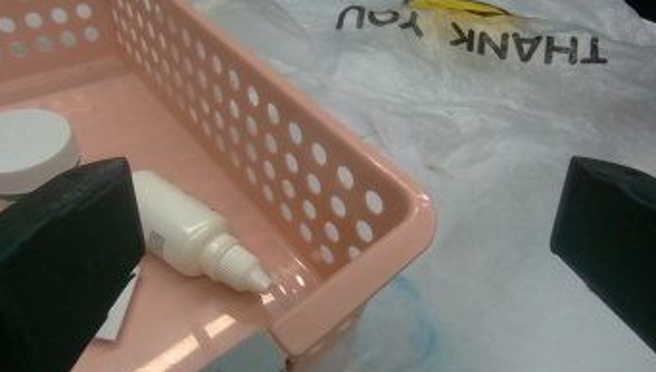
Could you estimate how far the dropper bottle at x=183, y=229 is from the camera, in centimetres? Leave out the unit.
17.5
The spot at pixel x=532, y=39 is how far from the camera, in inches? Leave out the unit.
13.7
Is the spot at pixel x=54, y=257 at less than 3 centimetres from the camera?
No
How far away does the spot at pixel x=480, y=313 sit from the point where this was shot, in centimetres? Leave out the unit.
19.7
